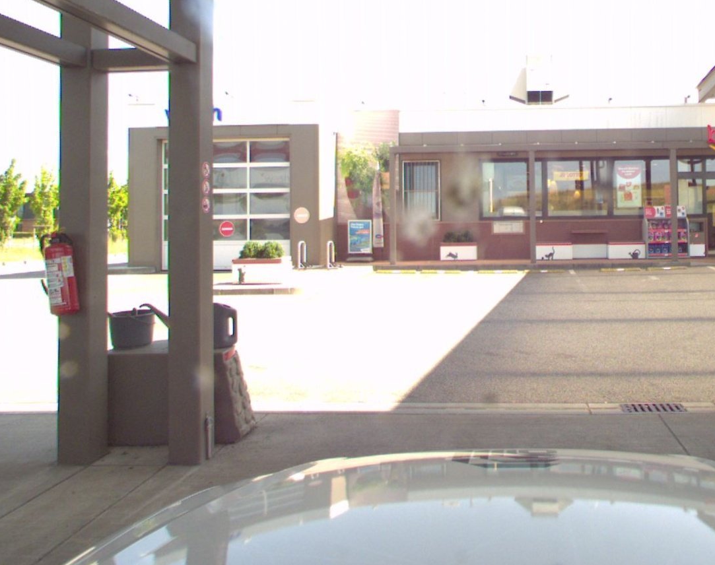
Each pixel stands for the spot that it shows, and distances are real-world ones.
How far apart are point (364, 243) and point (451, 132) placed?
13.1 ft

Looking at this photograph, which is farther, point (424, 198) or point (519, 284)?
point (424, 198)

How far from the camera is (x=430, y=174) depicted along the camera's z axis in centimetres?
2089

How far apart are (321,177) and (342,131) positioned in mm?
2069

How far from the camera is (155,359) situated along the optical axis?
4.71 metres

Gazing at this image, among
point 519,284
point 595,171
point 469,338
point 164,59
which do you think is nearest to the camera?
point 164,59

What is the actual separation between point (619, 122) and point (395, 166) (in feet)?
21.5

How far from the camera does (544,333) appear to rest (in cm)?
789

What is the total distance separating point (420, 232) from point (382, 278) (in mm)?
3813

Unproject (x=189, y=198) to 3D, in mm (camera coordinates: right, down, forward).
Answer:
(-996, -534, 4273)

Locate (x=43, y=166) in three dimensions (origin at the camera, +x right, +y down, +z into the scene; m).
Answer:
(-17.56, -6.84, 41.36)

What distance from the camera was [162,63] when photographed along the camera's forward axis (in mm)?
4248

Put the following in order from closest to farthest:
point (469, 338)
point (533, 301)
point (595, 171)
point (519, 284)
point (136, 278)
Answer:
point (469, 338)
point (533, 301)
point (519, 284)
point (136, 278)
point (595, 171)

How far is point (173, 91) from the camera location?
4.19m

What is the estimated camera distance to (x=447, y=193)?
18.1m

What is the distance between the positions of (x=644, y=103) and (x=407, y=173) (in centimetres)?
710

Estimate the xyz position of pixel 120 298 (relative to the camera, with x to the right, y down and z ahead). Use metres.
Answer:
(-4.15, 0.22, 13.05)

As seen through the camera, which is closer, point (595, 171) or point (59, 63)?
point (59, 63)

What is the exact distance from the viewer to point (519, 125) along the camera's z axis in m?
17.5

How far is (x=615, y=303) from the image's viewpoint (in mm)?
9944

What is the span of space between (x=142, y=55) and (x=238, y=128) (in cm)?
1371

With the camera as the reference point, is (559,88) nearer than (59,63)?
No

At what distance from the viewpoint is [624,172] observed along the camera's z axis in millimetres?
17142
